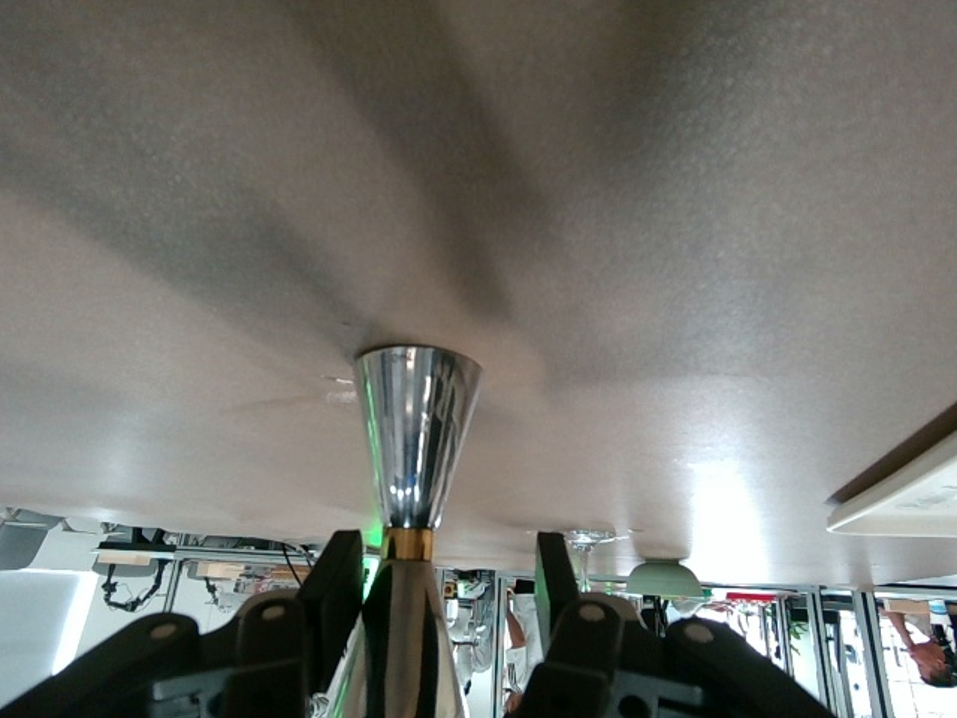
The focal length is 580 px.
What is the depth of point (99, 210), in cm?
11.1
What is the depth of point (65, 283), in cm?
14.0
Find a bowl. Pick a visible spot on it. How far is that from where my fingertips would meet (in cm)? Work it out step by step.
Where the fingertips would meet: pixel (446, 584), depth ≈ 16.4 cm
Bowl: pixel (661, 578), depth ≈ 98.0 cm
Forward = object depth − fingertip depth = 98.0 − 16.4 = 81.6 cm
Right of the fingertips ≈ 31.3 cm
Down from the fingertips ≈ 29.9 cm
Total distance = √(forward² + right² + down²) = √(81.6² + 31.3² + 29.9²) = 92.4 cm
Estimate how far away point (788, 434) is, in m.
0.226
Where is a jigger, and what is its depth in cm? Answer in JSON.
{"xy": [416, 434], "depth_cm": 15.8}
